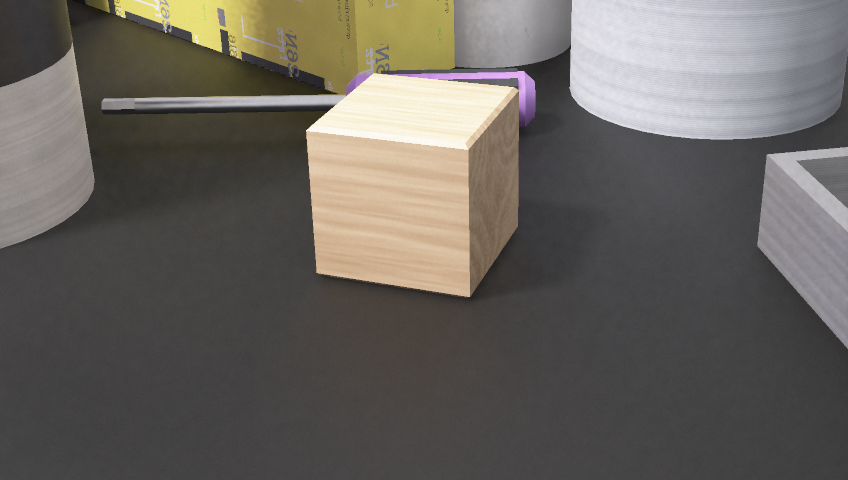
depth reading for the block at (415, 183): 272 mm
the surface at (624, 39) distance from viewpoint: 360 mm
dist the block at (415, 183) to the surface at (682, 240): 73 mm
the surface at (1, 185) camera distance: 305 mm
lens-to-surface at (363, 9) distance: 383 mm
